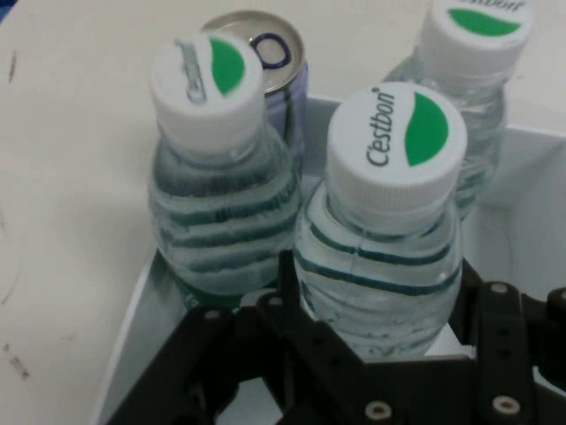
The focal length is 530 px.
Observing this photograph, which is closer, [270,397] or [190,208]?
[190,208]

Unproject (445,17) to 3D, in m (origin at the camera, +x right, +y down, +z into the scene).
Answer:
(0.049, -0.058, 0.162)

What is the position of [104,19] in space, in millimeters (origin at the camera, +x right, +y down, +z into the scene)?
(-137, -148, 414)

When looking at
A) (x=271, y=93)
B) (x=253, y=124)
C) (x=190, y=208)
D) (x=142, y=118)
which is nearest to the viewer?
(x=253, y=124)

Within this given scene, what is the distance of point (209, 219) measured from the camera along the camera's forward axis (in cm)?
17.5

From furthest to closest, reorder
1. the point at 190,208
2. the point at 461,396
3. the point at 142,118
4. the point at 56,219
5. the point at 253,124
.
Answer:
1. the point at 142,118
2. the point at 56,219
3. the point at 190,208
4. the point at 253,124
5. the point at 461,396

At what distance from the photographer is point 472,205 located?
0.221m

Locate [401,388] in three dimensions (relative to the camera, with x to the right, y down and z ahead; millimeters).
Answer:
(24, 36, 110)

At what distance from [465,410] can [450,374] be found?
0.012 meters

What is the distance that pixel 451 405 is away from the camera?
10.5 cm

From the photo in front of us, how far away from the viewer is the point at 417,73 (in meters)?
0.181

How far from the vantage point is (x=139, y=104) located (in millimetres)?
377

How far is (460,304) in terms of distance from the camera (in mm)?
163

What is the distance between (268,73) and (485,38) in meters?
0.092

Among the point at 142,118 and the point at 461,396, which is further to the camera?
the point at 142,118

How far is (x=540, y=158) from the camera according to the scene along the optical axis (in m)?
0.295

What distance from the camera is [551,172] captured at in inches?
11.42

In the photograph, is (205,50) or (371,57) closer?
(205,50)

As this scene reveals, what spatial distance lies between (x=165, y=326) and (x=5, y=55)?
0.254 m

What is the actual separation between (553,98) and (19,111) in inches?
14.89

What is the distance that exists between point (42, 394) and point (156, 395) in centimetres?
21.3

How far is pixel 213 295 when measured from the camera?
0.687ft

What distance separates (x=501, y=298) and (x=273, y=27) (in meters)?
0.147
